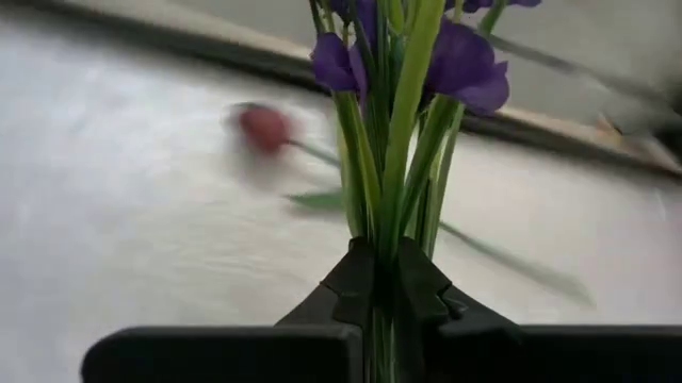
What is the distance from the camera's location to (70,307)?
0.202 metres

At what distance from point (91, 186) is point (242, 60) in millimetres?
140

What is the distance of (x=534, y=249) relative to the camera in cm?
30.3

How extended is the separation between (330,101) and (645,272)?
34.2 centimetres

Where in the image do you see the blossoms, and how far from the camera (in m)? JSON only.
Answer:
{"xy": [458, 64], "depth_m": 0.095}

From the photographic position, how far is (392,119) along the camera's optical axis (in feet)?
0.315

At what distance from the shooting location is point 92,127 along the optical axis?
23.3 centimetres

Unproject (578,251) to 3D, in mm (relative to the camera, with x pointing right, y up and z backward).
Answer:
(216, -52, -315)

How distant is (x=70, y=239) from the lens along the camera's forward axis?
8.33 inches

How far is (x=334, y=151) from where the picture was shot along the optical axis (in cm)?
27.5

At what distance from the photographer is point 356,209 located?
111 millimetres

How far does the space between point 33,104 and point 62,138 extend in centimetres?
3.0

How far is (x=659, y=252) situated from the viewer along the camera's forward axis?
343mm

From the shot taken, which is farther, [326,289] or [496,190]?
[496,190]

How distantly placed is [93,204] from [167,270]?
0.210 feet

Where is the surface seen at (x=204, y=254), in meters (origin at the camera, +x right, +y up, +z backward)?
(-0.093, -0.040, -0.230)

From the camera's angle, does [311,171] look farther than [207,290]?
Yes

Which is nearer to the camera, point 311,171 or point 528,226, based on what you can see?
point 311,171
